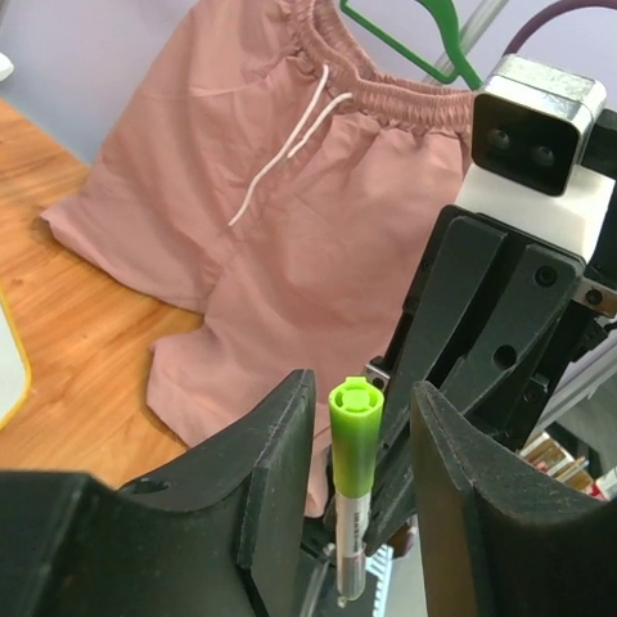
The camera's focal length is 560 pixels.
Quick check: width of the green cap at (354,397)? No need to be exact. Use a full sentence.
In reality, the green cap at (354,397) is 11 mm wide.
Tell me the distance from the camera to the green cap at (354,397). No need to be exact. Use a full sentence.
The green cap at (354,397) sits 126 mm from the camera.
